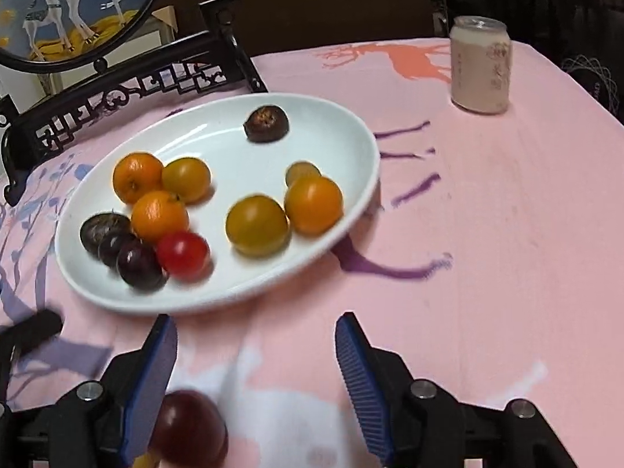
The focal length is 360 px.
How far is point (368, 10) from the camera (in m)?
0.877
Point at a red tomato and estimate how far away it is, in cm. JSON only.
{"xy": [183, 253], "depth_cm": 20.7}
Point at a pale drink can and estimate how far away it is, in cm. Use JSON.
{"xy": [481, 65], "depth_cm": 25.5}
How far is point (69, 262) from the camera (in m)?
0.230
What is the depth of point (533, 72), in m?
0.328
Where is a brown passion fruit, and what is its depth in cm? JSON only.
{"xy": [265, 124], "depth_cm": 31.3}
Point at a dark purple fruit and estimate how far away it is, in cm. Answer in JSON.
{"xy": [189, 427], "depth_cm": 13.0}
